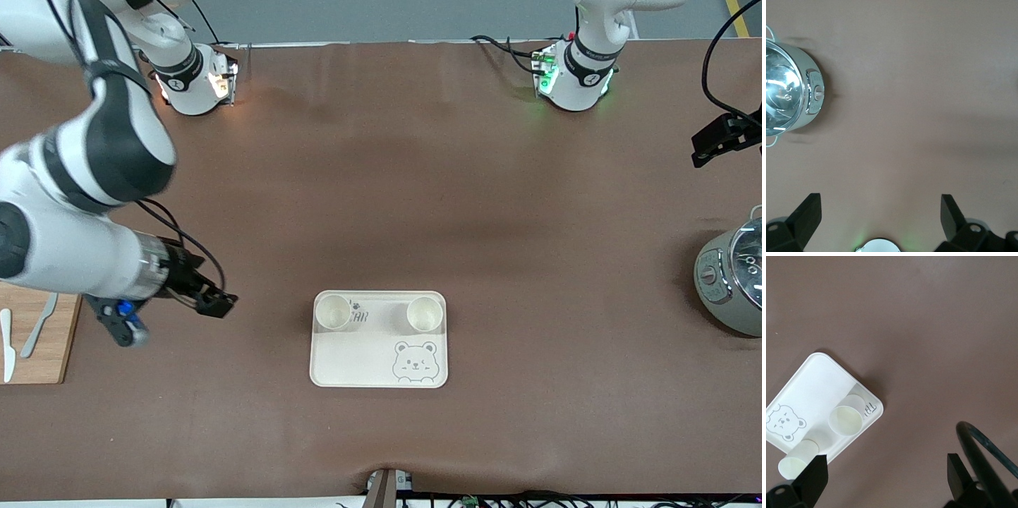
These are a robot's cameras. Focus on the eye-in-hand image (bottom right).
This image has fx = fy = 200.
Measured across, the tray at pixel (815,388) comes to 22.2 cm.
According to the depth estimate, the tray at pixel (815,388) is 49.6 cm from the camera.
